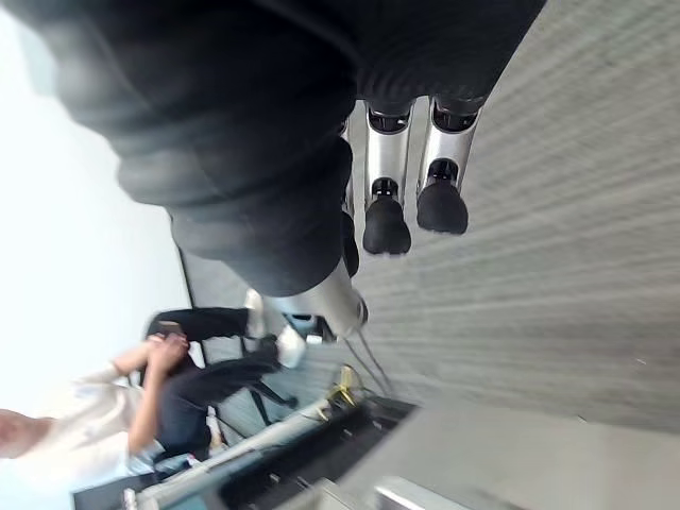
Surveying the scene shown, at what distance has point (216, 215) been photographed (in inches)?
2.58

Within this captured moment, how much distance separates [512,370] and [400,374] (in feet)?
1.20

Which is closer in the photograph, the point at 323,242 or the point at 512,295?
the point at 323,242

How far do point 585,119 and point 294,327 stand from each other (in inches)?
23.64

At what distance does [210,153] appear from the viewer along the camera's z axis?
0.174 ft

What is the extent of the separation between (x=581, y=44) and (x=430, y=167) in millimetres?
555

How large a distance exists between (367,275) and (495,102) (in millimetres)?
565

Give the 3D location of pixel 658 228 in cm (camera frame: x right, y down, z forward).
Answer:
(46.8, -5.5, 45.5)

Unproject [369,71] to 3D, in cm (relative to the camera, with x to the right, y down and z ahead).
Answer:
(0.7, -3.9, 6.4)

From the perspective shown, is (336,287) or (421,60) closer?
(421,60)

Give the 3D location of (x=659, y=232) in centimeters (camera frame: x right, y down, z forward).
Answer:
(46.9, -5.0, 45.5)

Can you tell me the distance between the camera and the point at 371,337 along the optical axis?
1068mm

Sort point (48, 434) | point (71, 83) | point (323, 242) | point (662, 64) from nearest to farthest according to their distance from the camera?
1. point (71, 83)
2. point (323, 242)
3. point (662, 64)
4. point (48, 434)

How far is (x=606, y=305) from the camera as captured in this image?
20.85 inches

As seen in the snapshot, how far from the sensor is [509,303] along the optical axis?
658mm

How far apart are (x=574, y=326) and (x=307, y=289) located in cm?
65.9

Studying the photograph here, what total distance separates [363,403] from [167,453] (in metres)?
0.76

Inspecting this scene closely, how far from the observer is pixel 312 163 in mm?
65

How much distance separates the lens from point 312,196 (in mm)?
70

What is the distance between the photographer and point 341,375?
1.25 metres

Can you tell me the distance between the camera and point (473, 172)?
65.1 centimetres

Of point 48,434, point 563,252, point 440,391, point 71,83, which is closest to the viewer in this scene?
point 71,83
